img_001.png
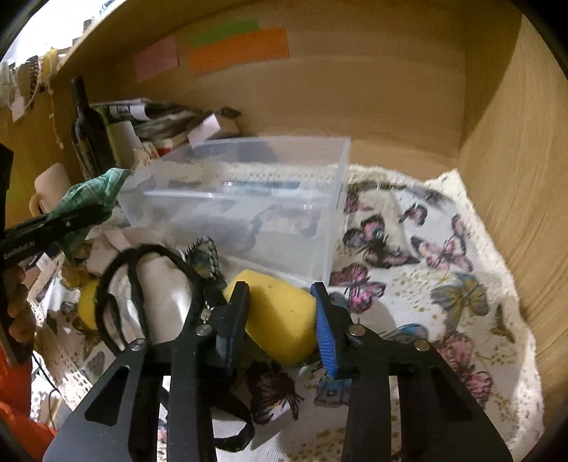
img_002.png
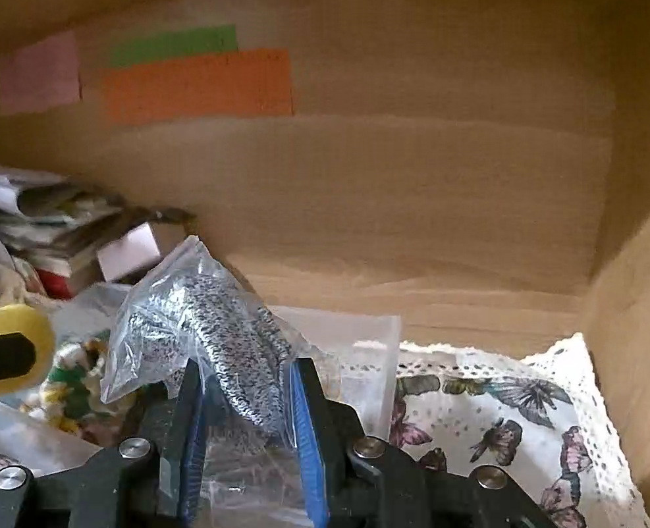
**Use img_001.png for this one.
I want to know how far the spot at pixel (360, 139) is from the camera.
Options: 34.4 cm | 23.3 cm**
34.4 cm

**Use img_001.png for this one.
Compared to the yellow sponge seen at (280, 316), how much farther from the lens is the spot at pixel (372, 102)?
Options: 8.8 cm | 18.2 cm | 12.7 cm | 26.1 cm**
18.2 cm

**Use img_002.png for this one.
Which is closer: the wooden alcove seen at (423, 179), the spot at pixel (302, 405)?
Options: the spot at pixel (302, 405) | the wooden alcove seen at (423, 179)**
the spot at pixel (302, 405)

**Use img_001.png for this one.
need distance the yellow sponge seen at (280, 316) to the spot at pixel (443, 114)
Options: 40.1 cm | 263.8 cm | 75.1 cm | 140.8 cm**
40.1 cm

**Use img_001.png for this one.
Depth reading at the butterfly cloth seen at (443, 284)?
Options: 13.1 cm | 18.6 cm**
13.1 cm

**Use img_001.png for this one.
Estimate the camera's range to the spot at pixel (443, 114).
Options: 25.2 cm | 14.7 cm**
25.2 cm

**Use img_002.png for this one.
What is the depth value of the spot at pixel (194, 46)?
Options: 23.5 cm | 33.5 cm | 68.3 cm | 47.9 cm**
33.5 cm

